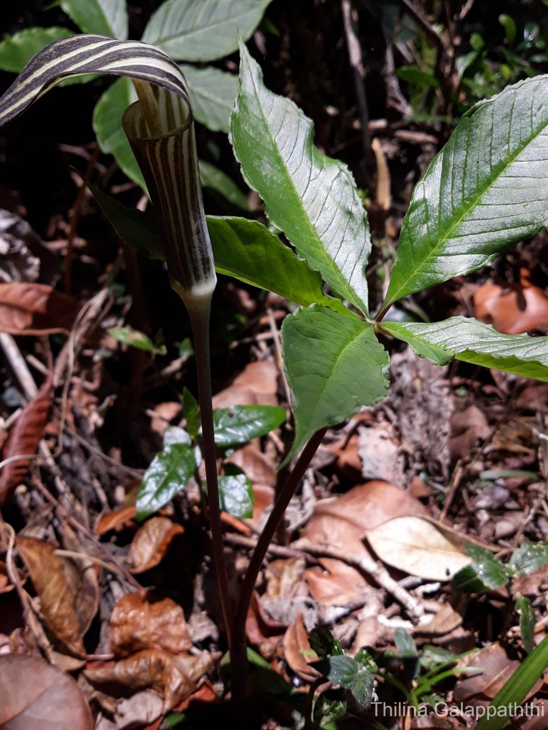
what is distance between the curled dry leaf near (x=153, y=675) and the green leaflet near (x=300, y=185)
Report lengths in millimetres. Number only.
303
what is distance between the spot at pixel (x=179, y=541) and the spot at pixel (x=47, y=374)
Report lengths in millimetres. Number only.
172
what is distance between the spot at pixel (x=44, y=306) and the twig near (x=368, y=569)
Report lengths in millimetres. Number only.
318
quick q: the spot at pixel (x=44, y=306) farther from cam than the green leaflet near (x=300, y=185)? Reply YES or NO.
YES
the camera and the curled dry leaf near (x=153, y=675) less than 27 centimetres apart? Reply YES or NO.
NO
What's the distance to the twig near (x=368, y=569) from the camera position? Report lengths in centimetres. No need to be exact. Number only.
50
